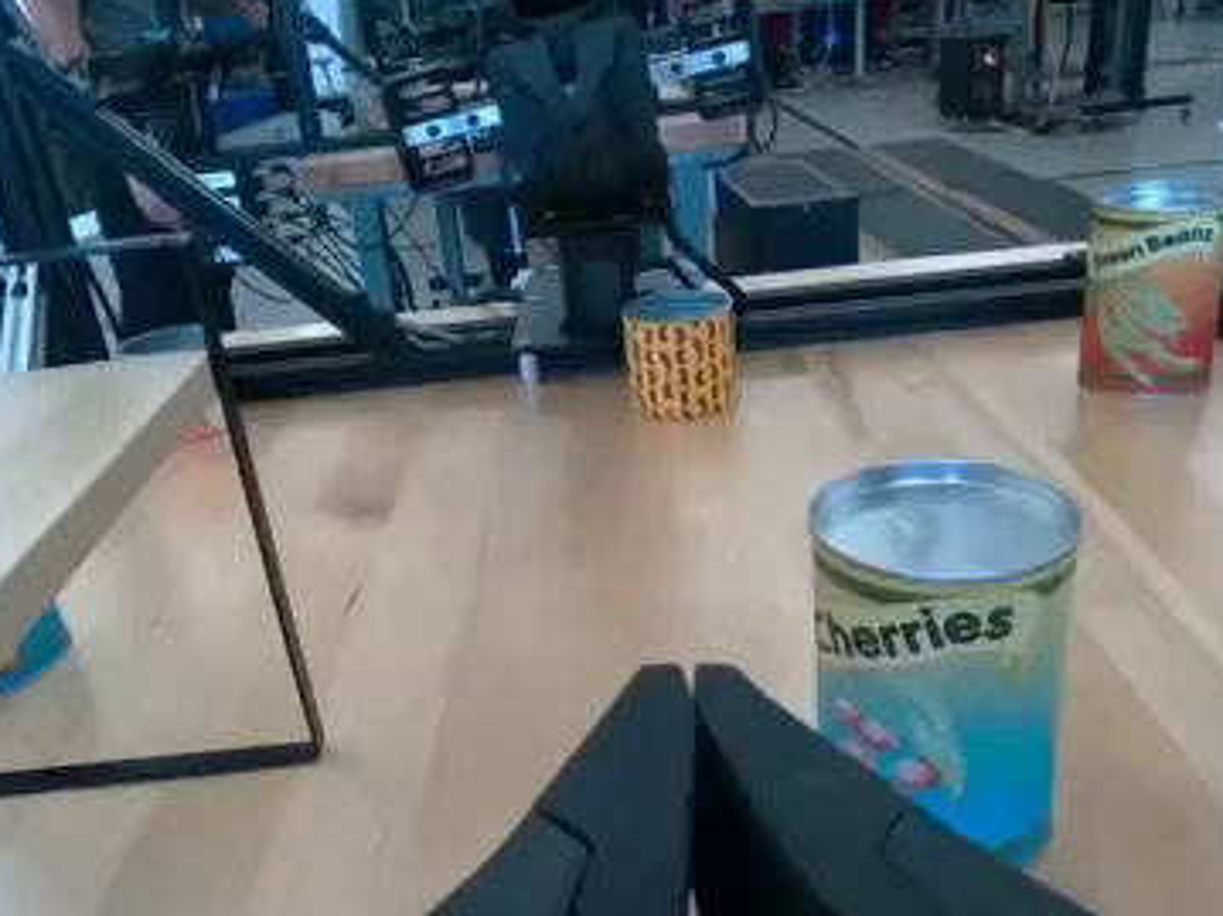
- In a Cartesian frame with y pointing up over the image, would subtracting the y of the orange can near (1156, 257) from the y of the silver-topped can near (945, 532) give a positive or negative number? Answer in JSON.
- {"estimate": "negative"}
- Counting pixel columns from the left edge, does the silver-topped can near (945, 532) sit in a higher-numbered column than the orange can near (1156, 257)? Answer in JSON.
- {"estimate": "no"}
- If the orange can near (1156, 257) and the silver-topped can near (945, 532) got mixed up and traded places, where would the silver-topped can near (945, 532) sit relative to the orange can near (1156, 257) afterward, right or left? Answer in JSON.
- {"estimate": "right"}
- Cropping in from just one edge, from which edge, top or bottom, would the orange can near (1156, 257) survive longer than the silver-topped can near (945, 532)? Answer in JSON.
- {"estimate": "bottom"}
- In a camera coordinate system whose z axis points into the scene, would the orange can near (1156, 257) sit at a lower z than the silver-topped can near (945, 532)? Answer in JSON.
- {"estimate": "no"}
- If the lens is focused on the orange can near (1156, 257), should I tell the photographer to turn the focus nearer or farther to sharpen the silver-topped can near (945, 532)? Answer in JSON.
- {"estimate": "nearer"}
